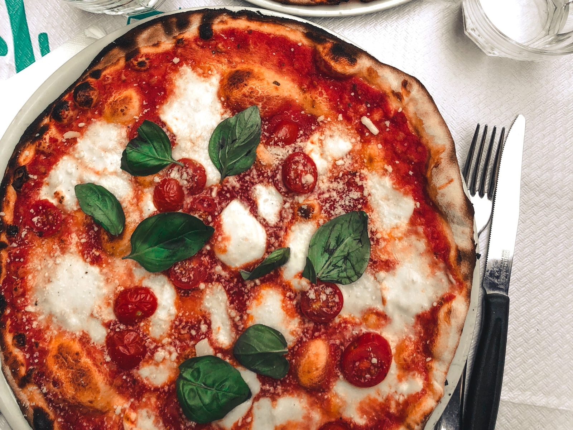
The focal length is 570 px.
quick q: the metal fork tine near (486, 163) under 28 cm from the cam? Nope
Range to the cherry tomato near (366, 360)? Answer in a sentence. In camera coordinates, the cherry tomato near (366, 360) has a depth of 34.1 cm.
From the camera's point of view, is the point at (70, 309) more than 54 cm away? Nope
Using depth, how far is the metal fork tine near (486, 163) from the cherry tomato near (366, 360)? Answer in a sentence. The metal fork tine near (486, 163) and the cherry tomato near (366, 360) are 17.0 cm apart.
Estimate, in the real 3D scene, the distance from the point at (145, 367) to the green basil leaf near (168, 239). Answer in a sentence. The point at (145, 367) and the green basil leaf near (168, 239) are 8.4 cm apart.
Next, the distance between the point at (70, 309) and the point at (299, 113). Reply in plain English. Straight-line distance, the point at (70, 309) to the point at (299, 113): 18.7 cm.
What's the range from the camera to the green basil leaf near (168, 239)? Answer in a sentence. The green basil leaf near (168, 239) is at a depth of 32.6 cm.
